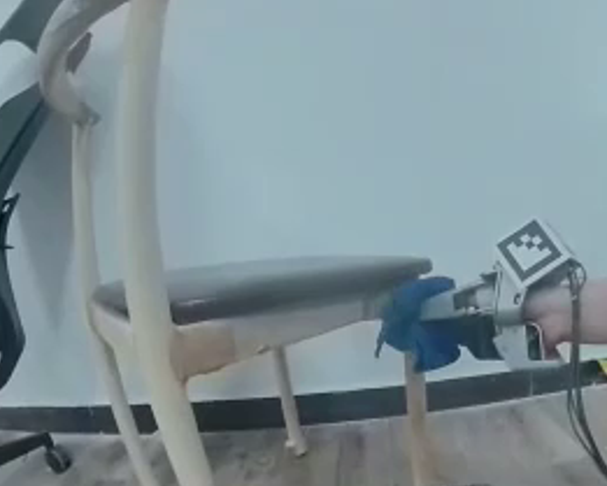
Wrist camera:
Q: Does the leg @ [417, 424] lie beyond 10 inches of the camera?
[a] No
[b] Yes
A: b
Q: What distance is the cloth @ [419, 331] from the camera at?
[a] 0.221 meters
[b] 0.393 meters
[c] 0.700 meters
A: b
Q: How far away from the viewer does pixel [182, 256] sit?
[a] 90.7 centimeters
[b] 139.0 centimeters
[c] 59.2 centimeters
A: a
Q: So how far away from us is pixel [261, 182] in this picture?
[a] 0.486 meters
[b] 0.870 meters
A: b
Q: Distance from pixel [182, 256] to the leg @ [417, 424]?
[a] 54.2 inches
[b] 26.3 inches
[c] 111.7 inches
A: b
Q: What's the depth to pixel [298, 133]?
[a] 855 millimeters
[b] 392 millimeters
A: a
